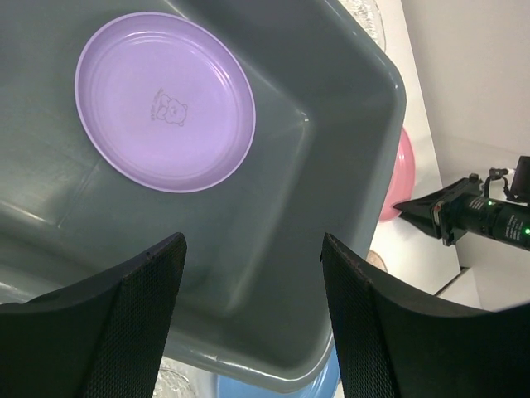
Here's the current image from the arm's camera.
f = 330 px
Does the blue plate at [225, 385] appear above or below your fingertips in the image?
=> below
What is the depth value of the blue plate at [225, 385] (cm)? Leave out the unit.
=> 39
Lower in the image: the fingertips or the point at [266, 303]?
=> the point at [266, 303]
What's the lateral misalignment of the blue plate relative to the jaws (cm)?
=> left: 4
